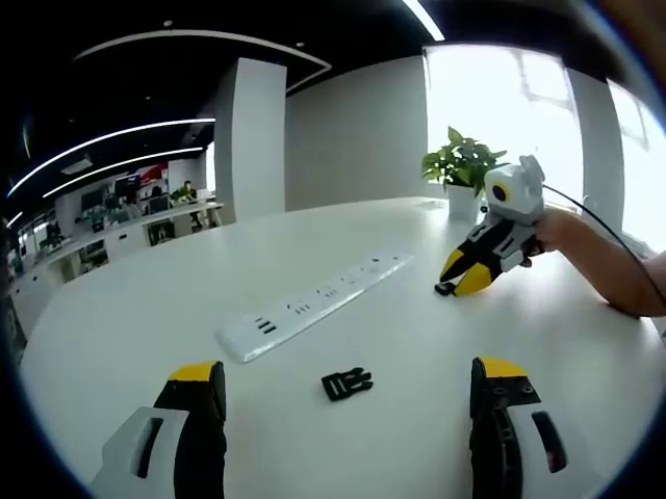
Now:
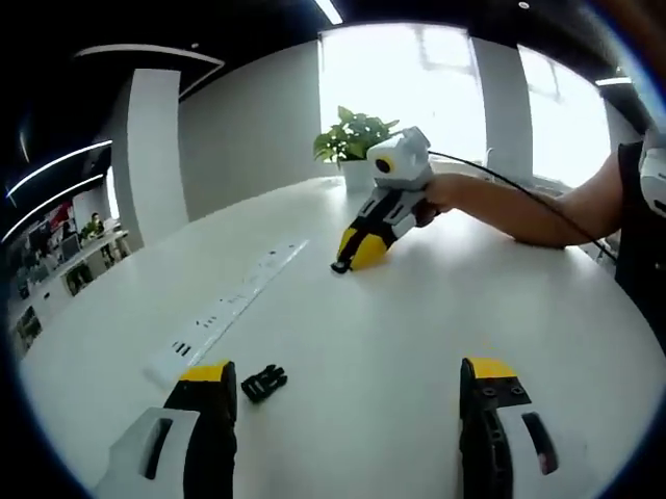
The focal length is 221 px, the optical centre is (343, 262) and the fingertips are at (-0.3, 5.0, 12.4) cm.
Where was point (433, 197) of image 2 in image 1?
[542, 235]
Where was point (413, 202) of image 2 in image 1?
[524, 237]
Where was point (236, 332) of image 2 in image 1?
[329, 325]
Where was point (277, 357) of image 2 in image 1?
[366, 360]
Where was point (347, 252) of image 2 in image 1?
[449, 275]
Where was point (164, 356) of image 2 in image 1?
[243, 326]
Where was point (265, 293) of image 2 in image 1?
[365, 297]
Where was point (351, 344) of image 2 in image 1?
[440, 368]
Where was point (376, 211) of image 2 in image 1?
[485, 238]
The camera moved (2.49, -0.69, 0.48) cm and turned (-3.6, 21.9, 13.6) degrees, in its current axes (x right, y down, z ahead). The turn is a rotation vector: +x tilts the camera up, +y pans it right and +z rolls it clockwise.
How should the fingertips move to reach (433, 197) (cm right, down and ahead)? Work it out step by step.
Match in image 1: (542, 235)
Lens distortion: too large to triangulate
Estimated depth ≈ 27.8 cm
Right of the camera ≈ 12.5 cm
Down from the camera ≈ -9.1 cm
Offset = (right, down, depth) - fingertips = (12.5, -9.1, 27.8) - (-0.3, 5.0, 12.4) = (12.8, -14.1, 15.4) cm
Between the fingers? no
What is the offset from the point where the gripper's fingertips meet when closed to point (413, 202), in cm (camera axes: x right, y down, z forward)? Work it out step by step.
Match in image 1: (524, 237)
Lens distortion: too large to triangulate
Estimated depth ≈ 26.5 cm
Right of the camera ≈ 9.0 cm
Down from the camera ≈ -7.8 cm
Offset = (right, down, depth) - fingertips = (9.0, -7.8, 26.5) - (-0.3, 5.0, 12.4) = (9.3, -12.8, 14.1) cm
Between the fingers? no
